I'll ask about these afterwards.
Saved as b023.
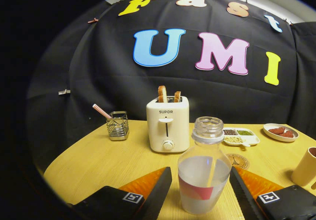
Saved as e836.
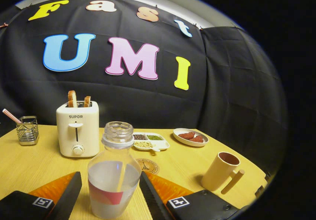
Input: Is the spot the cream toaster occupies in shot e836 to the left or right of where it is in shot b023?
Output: left
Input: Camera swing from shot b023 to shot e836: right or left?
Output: right
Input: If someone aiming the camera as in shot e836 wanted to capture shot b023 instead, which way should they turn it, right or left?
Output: left
